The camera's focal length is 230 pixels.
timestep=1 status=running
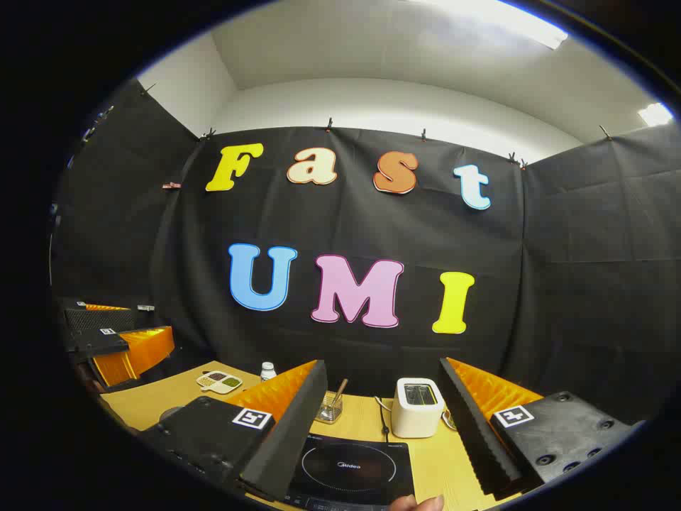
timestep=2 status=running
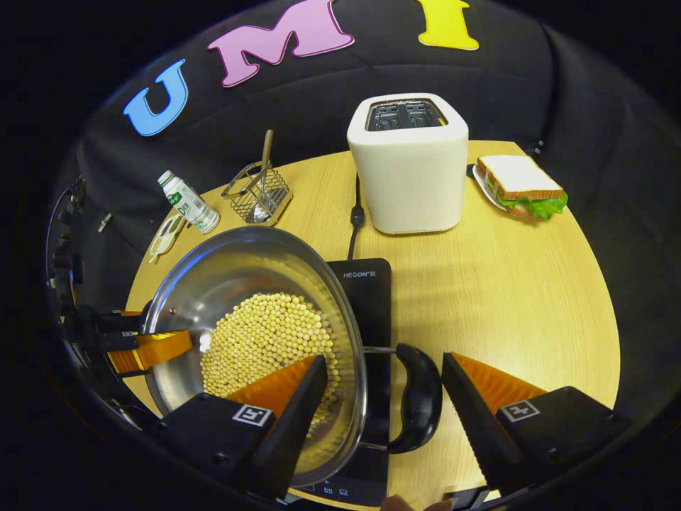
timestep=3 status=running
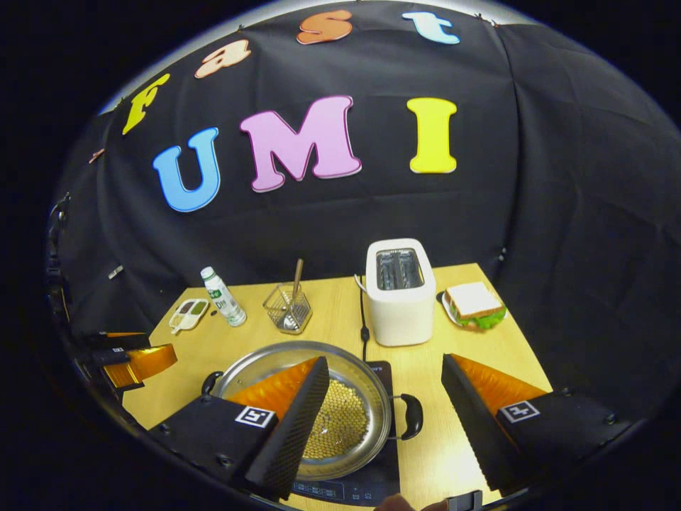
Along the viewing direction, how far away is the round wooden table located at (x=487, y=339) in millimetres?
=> roughly 377 mm
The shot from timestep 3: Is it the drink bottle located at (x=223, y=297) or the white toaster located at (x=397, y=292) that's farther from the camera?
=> the drink bottle
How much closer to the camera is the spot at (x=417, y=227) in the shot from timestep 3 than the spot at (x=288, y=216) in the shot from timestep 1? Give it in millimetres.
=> 280 mm
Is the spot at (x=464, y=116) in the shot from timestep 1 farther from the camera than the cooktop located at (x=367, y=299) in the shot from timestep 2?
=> yep
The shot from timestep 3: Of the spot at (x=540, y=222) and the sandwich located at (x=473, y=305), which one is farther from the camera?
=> the spot at (x=540, y=222)
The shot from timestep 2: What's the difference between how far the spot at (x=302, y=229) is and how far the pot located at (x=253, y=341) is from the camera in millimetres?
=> roughly 185 mm
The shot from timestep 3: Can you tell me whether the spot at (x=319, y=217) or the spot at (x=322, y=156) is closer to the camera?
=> the spot at (x=322, y=156)
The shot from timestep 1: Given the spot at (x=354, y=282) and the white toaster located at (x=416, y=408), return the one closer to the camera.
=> the white toaster located at (x=416, y=408)
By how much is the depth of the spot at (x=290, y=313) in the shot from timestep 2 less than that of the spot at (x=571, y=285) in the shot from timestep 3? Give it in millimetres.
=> 281 mm
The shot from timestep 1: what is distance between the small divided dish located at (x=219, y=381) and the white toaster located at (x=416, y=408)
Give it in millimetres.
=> roughly 739 mm
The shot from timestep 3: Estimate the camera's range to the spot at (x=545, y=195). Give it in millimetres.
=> roughly 540 mm
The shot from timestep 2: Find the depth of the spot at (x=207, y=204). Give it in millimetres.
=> roughly 481 mm
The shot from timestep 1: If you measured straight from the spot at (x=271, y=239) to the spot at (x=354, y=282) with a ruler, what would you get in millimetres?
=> roughly 443 mm
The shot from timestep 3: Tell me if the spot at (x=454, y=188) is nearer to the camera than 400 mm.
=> nope
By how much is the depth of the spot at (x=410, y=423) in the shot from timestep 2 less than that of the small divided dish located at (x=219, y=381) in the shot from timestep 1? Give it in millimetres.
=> 600 mm
